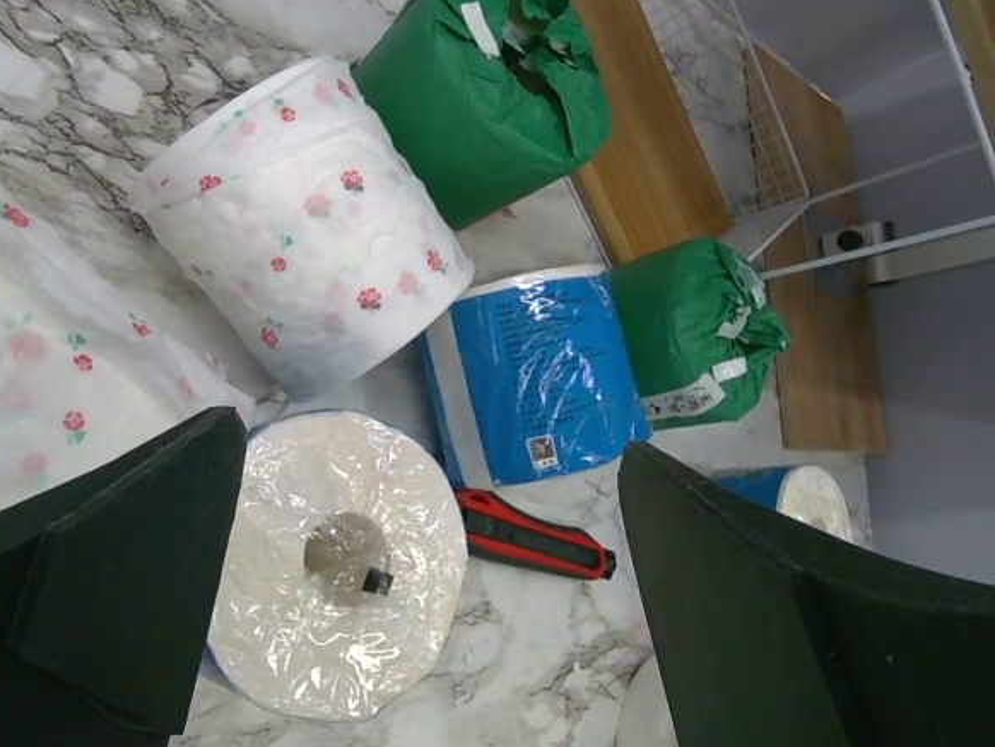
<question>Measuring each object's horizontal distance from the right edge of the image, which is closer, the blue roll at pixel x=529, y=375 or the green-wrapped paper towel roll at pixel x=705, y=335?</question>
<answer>the green-wrapped paper towel roll</answer>
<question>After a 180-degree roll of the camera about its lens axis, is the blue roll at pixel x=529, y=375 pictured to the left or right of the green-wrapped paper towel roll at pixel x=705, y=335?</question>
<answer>right</answer>
